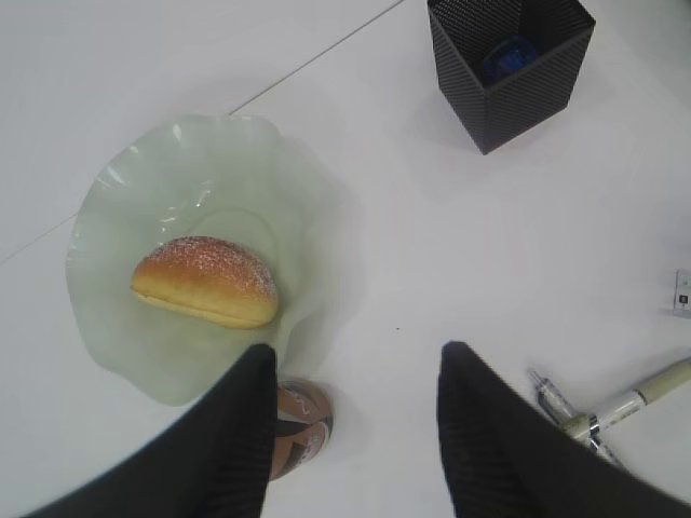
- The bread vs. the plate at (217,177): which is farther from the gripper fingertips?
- the plate
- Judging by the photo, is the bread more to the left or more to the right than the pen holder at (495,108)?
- left
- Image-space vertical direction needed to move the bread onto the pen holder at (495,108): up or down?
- up
